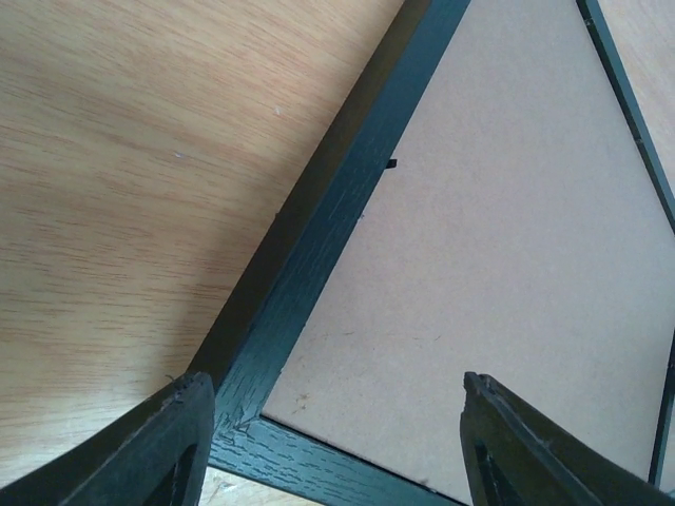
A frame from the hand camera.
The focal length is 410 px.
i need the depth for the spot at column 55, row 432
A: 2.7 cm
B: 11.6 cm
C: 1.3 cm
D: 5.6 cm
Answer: B
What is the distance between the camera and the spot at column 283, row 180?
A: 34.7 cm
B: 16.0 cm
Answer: B
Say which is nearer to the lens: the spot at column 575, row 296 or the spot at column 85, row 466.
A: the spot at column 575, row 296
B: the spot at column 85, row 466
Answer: B
